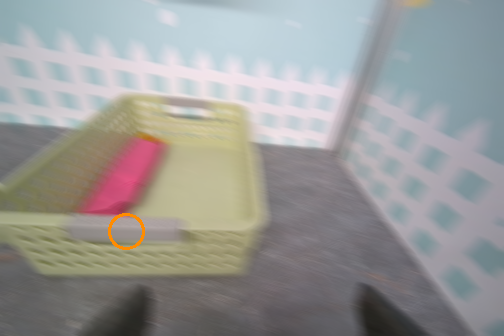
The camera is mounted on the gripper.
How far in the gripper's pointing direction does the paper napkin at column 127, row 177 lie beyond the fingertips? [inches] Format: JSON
{"result_in": 7.7}
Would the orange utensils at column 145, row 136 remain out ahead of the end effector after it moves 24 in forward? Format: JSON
{"result": false}
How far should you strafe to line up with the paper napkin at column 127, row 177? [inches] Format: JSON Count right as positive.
{"right_in": -6.6}
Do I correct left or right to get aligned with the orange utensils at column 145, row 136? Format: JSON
{"result": "left"}
